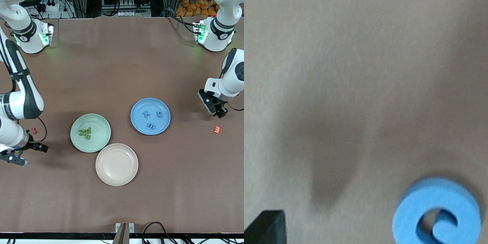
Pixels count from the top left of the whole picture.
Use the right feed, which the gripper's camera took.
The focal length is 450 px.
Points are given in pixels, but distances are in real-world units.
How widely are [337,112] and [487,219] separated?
0.069 m

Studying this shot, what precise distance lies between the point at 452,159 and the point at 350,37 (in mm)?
58

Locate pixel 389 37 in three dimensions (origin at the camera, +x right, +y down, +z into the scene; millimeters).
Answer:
(8, -30, 157)

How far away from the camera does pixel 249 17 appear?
0.164 meters

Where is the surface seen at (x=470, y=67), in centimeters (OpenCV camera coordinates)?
(3.7, -1.9, 15.6)

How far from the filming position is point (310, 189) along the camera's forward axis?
0.178 meters

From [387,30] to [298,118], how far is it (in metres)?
0.046

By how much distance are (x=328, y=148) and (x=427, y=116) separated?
39 mm

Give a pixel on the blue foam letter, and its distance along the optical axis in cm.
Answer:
(436, 221), 16.7 cm

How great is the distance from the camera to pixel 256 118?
6.84 inches

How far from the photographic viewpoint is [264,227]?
0.148m

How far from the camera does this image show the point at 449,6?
0.151m

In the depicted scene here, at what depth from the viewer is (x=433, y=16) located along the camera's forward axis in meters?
0.153

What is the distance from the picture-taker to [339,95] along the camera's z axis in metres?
0.166

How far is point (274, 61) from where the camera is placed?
0.167 m
